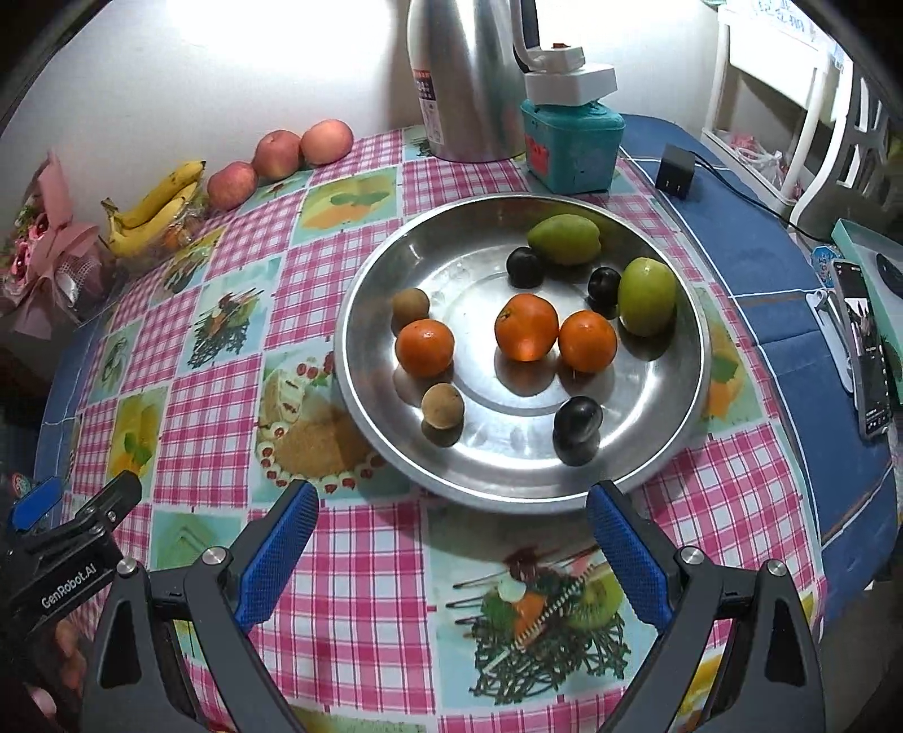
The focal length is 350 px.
Is this statement false or true: the steel plate seen at (500, 464) is smaller than the small round brown fruit seen at (443, 405) in real life?
false
Would a positive result for the width of the steel plate seen at (500, 464) minus the width of the small round brown fruit seen at (443, 405) indicate a calculation mistake?
no
